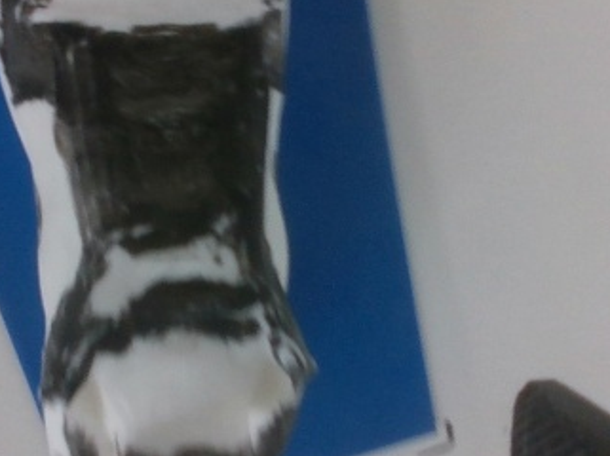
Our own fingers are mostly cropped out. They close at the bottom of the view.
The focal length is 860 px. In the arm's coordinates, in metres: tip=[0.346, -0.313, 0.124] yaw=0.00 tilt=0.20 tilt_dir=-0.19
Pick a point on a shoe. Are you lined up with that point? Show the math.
Shoe: at (160, 259)
Spot straight below the gripper: (235, 365)
Gap right in the image ≈ -0.009 m
Gap up in the image ≈ 0.014 m
Image right, in the arm's axes = (cos(yaw), sin(yaw)) = (cos(0.00), sin(0.00)) = (1.000, 0.000)
Image up, in the arm's axes = (-sin(yaw), cos(yaw)) = (0.000, 1.000)
Move = gap right · image right + gap up · image up = -0.009 · (1.000, 0.000) + 0.014 · (0.000, 1.000) = (-0.009, 0.014) m
New position = tip + move = (0.346, -0.313) + (-0.009, 0.014) = (0.337, -0.299) m
Distance to move = √((-0.009)² + 0.014²) = 0.017 m
Lined up (within 0.02 m)? 0.017 < 0.02, so yes
